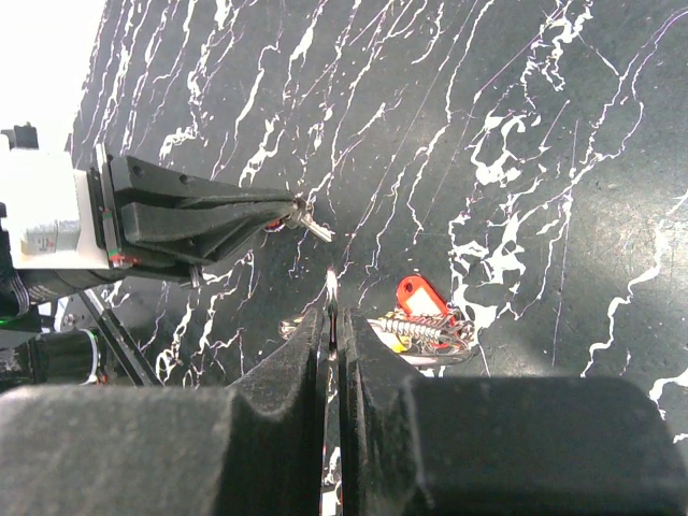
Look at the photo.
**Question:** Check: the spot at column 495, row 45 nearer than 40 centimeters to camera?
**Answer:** yep

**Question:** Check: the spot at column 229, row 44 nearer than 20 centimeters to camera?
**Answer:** nope

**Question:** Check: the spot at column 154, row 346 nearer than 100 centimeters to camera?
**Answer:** yep

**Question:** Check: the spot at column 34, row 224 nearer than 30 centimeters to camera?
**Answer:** yep

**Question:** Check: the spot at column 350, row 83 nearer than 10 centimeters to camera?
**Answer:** nope

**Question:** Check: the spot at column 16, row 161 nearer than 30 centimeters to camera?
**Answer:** yep

